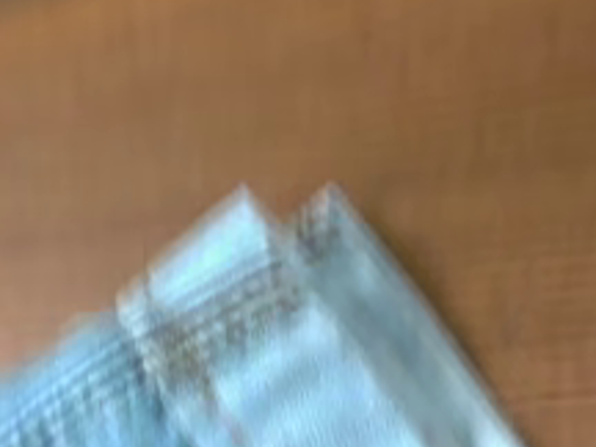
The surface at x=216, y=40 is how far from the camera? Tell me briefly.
In camera coordinates, the surface at x=216, y=40 has a depth of 0.246 m.
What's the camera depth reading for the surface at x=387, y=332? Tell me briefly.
Seen from the camera, the surface at x=387, y=332 lies at a depth of 0.194 m.
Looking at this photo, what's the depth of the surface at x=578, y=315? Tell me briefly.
The depth of the surface at x=578, y=315 is 0.183 m.
